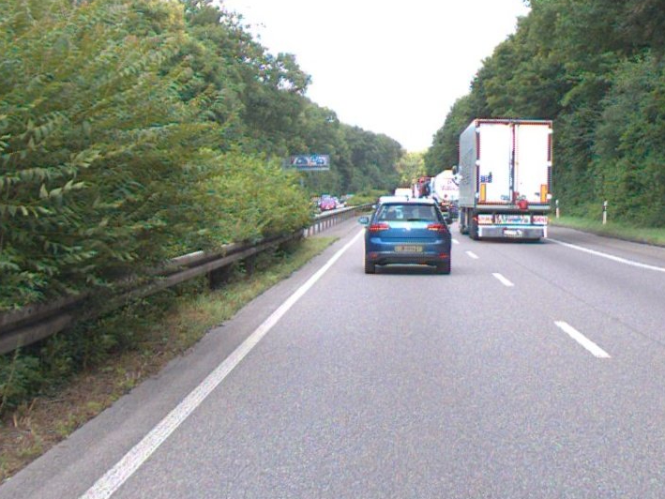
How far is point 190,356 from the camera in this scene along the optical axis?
14.6 meters

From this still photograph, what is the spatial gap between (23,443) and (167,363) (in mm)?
4633

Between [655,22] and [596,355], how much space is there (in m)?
42.4

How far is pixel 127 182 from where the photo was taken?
11.8 metres

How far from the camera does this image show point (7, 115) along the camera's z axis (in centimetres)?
874

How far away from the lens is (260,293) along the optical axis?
2338 centimetres

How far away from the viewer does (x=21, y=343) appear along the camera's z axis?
10292 millimetres

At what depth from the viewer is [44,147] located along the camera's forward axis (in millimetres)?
10241

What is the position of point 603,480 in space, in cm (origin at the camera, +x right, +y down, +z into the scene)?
(151, 123, 841)

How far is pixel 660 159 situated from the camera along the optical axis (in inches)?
2486

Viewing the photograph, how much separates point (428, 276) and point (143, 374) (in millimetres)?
15893

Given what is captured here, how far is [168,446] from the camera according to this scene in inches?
375

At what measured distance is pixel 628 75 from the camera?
2902 inches

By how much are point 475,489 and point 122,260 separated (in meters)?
5.91

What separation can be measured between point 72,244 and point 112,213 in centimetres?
194

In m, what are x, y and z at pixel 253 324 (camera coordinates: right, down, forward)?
(-0.93, 0.85, 18.18)

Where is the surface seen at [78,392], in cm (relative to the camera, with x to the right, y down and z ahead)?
(-192, 103, 1170)
